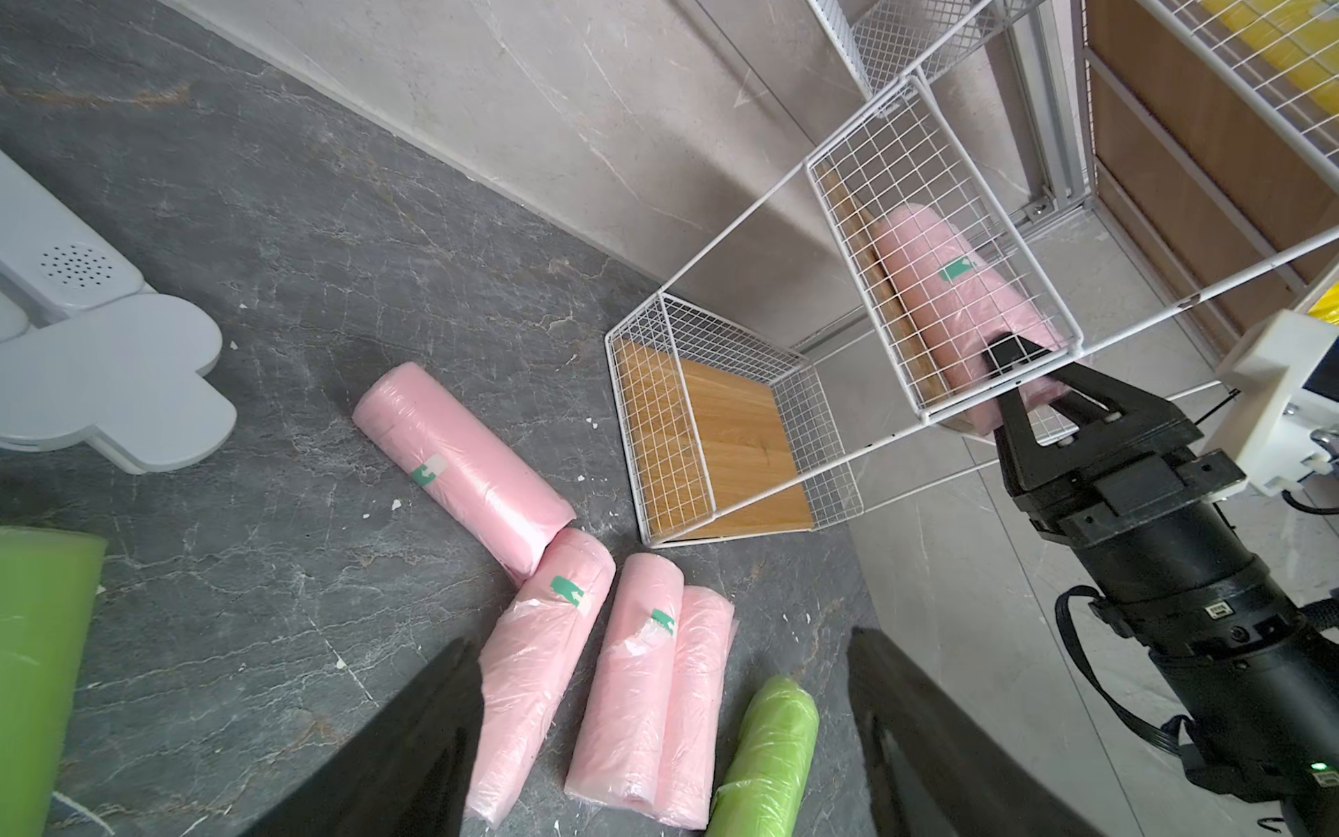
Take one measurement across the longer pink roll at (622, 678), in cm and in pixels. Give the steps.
Physical size ≈ 4.8 cm
Edges: (596, 672), (670, 689)
Size in pixels = √((670 - 596)² + (689 - 672)²) = 76 px
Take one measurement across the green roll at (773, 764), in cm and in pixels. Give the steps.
Physical size ≈ 5.4 cm
Edges: (736, 754), (808, 774)
Size in pixels = √((808 - 736)² + (774 - 754)²) = 75 px
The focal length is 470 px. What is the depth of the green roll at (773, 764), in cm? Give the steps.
Depth = focal length × physical size / size in pixels = 470 × 5.4 / 75 = 33.8 cm
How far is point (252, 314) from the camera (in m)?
0.26
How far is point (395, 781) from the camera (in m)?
0.07
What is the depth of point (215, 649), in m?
0.20
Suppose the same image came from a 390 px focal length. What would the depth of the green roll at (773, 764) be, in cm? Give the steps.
Depth = focal length × physical size / size in pixels = 390 × 5.4 / 75 = 28.1 cm
